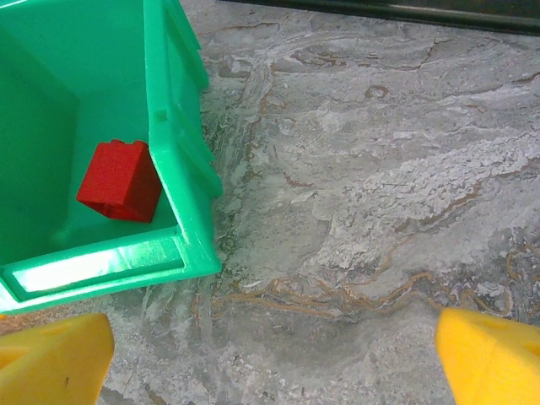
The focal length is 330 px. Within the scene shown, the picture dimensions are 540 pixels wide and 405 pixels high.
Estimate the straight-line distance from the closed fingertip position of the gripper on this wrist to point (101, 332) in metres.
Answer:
0.047

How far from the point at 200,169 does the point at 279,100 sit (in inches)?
3.66

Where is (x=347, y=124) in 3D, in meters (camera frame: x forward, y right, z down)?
(0.210, 0.048, -0.050)

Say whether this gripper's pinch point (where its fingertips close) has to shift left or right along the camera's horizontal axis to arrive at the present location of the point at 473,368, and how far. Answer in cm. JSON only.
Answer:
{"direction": "right", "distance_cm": 4.8}

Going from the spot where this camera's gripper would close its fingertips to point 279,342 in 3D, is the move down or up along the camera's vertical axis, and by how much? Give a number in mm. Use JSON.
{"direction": "down", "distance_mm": 37}

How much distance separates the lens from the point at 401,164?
7.57 inches

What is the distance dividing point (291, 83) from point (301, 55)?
26mm

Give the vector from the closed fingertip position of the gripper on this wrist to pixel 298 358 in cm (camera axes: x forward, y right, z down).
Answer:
(7.2, 1.3, 4.3)

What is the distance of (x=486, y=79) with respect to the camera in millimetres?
202

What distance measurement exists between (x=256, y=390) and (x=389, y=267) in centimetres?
9.1

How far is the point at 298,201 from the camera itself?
197mm

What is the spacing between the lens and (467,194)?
0.178 m

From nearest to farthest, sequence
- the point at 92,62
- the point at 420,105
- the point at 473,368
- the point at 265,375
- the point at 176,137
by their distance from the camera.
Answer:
the point at 473,368, the point at 176,137, the point at 265,375, the point at 420,105, the point at 92,62

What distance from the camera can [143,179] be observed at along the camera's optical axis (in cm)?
19.3

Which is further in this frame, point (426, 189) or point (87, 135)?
point (87, 135)

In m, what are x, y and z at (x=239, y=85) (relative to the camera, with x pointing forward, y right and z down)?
(0.239, -0.023, -0.085)

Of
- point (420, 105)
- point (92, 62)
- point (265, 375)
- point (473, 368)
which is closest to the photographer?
point (473, 368)

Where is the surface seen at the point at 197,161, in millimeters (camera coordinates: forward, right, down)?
(158, -35, -20)

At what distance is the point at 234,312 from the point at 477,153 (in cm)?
16.2

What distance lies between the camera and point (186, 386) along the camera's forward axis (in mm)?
170

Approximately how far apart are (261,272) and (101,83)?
7.62 inches

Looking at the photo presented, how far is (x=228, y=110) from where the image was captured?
0.233 m

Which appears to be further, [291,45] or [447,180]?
[291,45]

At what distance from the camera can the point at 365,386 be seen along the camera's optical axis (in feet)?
0.507

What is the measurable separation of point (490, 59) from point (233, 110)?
170mm

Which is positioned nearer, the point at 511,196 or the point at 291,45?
the point at 511,196

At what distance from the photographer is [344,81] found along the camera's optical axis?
0.222 meters
